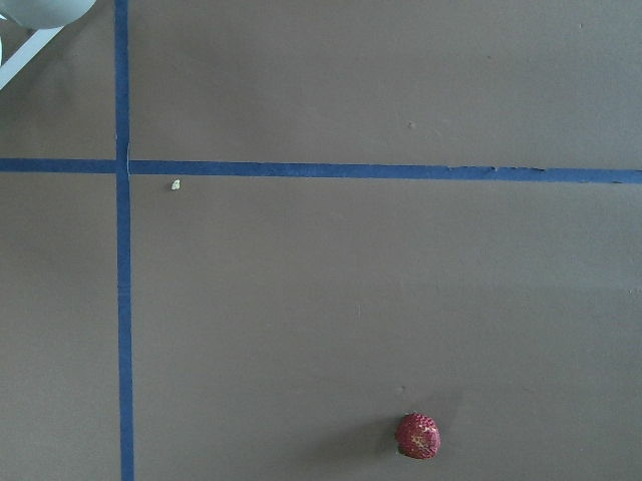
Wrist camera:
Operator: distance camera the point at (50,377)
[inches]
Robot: 13.6 in
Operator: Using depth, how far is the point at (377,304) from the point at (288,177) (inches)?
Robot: 4.4 in
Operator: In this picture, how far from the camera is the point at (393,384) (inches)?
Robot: 13.5 in
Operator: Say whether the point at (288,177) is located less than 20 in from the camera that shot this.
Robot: yep
